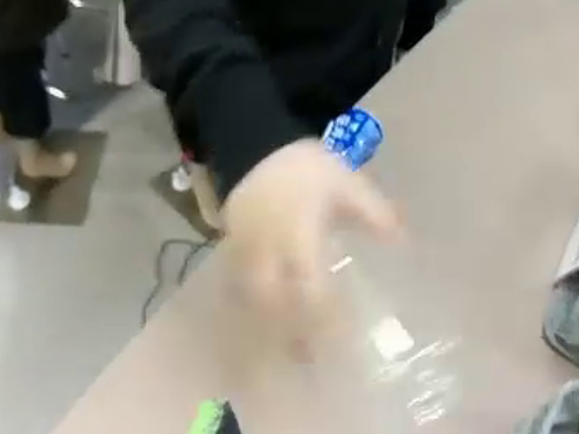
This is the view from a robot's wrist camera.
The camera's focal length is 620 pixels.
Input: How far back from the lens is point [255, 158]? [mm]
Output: 404
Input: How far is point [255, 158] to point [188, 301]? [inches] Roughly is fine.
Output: 8
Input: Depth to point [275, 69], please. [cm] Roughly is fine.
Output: 82
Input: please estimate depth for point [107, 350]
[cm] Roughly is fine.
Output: 146
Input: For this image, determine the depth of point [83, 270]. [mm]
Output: 1601
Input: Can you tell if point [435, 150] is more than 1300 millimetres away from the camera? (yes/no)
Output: no
